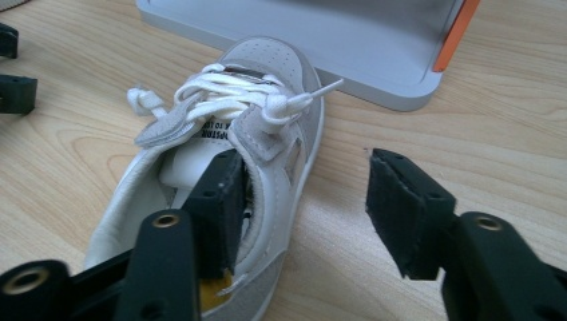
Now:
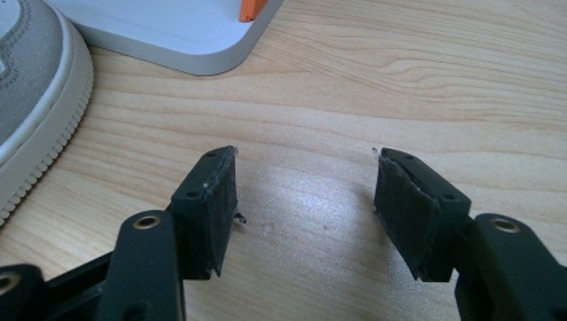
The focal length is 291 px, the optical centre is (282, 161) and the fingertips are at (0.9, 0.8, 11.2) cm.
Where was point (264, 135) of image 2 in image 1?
[459, 164]
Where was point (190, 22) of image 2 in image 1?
[390, 68]
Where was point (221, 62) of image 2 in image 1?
[419, 102]
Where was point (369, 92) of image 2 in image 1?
[539, 136]
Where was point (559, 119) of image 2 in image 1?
out of view
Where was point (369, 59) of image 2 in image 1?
[534, 107]
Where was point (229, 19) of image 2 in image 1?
[420, 68]
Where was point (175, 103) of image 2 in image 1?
[384, 132]
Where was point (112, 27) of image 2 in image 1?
[335, 69]
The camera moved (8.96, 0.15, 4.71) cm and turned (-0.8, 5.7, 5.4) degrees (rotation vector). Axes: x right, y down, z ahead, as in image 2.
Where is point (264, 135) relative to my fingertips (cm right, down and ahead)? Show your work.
Match in image 1: (459, 164)
Lens distortion: small
Without the rotation = (459, 164) rotated by (0.8, -5.7, -5.4) degrees = (421, 145)
Parallax in x = 421 - 264 = 157 px
Pixels from centre = 421 - 282 = 139 px
Depth = (focal length · move right - pixels from centre · move ahead) / parallax = (291 · 8.96 - 139 · 4.71) / 157 = (2607.36 - 654.69) / 157 = 1952.67 / 157 = 12.4 cm
Right of the camera = (x - centre x) · depth / focal length = (264 - 282) · 12.4 / 291 = -0.8 cm
Down from the camera = (y - centre y) · depth / focal length = (135 - 161) · 12.4 / 291 = -1.1 cm
Offset = (right, down, depth) - fingertips = (-0.8, -1.1, 12.4) - (0.9, 0.8, 11.2) = (-1.7, -1.9, 1.2) cm
Between the fingers? no
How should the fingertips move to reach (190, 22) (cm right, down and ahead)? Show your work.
Match in image 1: (390, 68)
Lens distortion: small
Without the rotation = (390, 68) rotated by (0.8, -5.7, -5.4) degrees = (350, 58)
Parallax in x = 350 - 190 = 160 px
Pixels from centre = 350 - 282 = 68 px
Depth = (focal length · move right - pixels from centre · move ahead) / parallax = (291 · 8.96 - 68 · 4.71) / 160 = (2607.36 - 320.28) / 160 = 2287.08 / 160 = 14.3 cm
Right of the camera = (x - centre x) · depth / focal length = (190 - 282) · 14.3 / 291 = -4.5 cm
Down from the camera = (y - centre y) · depth / focal length = (22 - 161) · 14.3 / 291 = -6.8 cm
Offset = (right, down, depth) - fingertips = (-4.5, -6.8, 14.3) - (0.9, 0.8, 11.2) = (-5.4, -7.6, 3.1) cm
Between the fingers? no
